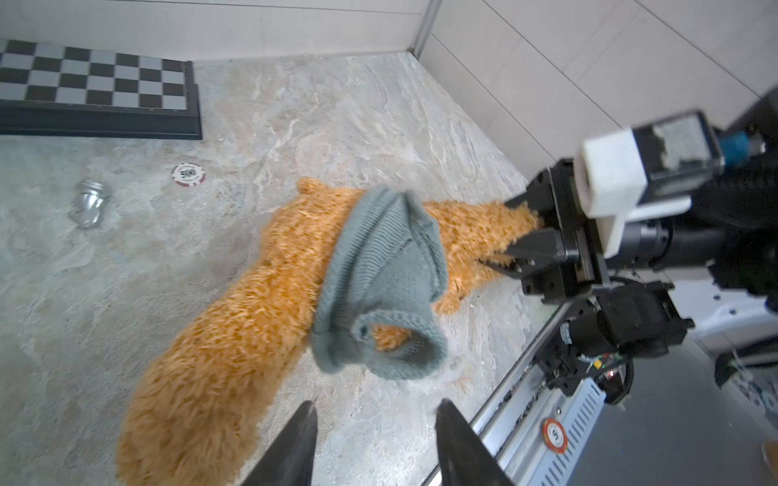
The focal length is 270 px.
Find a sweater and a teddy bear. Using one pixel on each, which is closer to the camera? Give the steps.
Sweater: at (379, 261), depth ≈ 15.7 cm
Teddy bear: at (236, 337), depth ≈ 13.4 cm
Depths: 13.4 < 15.7
Answer: teddy bear
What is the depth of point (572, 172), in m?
0.207
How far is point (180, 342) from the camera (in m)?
0.130
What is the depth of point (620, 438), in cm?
41.8
